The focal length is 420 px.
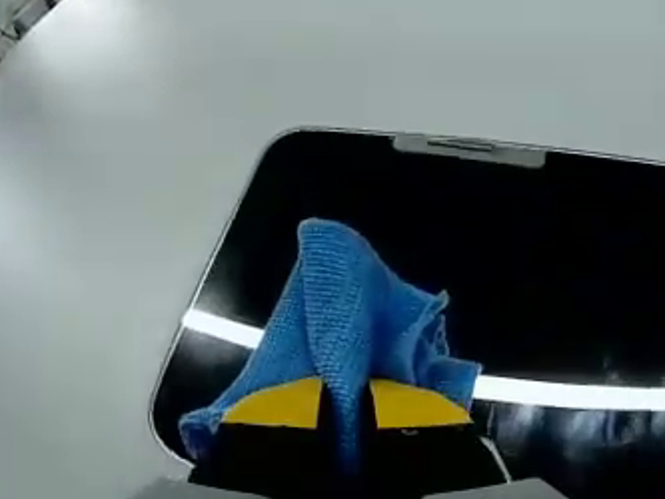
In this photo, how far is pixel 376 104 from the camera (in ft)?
0.70

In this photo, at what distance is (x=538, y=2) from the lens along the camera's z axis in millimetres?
231

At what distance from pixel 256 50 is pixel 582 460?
300mm

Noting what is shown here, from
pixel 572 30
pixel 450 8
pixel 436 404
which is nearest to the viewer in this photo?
pixel 436 404

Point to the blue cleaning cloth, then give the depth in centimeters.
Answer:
[350, 324], 11.6 centimeters

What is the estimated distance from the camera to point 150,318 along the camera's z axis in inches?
7.09

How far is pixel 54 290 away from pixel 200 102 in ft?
0.50

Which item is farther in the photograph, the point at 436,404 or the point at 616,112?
the point at 616,112

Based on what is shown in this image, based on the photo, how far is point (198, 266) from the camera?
0.616 ft

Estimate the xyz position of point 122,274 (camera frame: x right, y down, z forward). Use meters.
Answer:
(-0.107, 0.015, 0.197)

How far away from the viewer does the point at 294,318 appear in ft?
0.41

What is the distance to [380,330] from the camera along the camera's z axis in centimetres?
12.1

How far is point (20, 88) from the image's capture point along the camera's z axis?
0.40 m

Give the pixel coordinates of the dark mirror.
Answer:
[600,288]

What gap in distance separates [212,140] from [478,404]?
19.4cm

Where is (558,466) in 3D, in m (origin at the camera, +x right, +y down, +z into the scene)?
(0.072, 0.073, 0.109)

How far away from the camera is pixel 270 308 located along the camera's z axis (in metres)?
0.16

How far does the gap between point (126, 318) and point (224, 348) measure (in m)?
0.06

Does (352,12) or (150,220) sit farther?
(352,12)

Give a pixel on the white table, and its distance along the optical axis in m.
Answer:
(460, 28), 0.232 m
